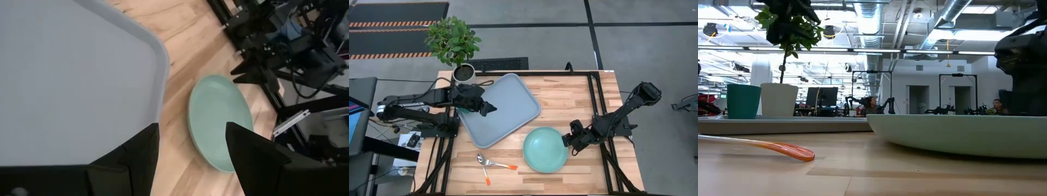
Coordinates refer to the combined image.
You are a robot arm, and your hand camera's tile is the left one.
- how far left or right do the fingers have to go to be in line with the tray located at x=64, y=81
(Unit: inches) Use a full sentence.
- The left/right gap between the gripper fingers and the tray located at x=64, y=81 measures 7.3 in left.
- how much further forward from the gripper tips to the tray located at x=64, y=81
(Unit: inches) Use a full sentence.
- Along where the gripper points, the separation between its tips and the tray located at x=64, y=81 is 6.8 in.
